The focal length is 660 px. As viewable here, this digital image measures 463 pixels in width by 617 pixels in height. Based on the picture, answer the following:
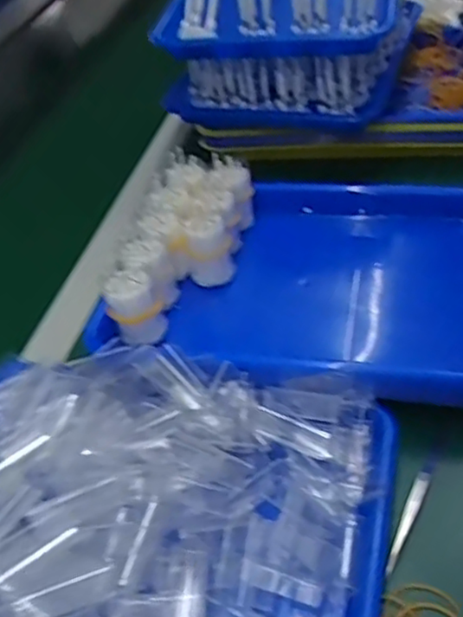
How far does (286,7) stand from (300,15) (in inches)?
0.66

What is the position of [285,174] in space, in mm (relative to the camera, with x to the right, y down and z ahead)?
(69, -171, 857)

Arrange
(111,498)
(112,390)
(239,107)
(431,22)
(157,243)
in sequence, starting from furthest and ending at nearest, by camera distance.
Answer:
(431,22)
(239,107)
(157,243)
(112,390)
(111,498)

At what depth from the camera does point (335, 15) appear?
68.3cm

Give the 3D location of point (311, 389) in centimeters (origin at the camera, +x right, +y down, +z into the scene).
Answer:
(5.9, 6.1, 48.8)

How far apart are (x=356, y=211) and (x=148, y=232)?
0.718 ft

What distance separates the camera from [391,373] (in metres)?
0.478

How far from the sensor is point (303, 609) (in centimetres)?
39.9

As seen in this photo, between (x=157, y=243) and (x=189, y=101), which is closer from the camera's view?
(x=157, y=243)

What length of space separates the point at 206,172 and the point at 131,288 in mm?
172

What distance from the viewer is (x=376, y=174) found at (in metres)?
0.831

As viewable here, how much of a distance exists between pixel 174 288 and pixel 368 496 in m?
0.262

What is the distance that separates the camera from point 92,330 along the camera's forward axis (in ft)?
1.784

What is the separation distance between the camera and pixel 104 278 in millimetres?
536

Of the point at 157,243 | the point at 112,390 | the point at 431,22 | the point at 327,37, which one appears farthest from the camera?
the point at 431,22

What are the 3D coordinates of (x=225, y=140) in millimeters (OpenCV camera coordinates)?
(-7, -203, 818)

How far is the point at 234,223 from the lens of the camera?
622 millimetres

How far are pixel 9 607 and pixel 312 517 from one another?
190 millimetres

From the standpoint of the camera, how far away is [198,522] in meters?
0.420

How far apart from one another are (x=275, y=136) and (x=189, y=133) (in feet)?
0.357

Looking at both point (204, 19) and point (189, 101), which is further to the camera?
point (189, 101)

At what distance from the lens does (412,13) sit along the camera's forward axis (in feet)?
3.038

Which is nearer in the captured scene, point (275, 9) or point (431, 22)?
point (275, 9)
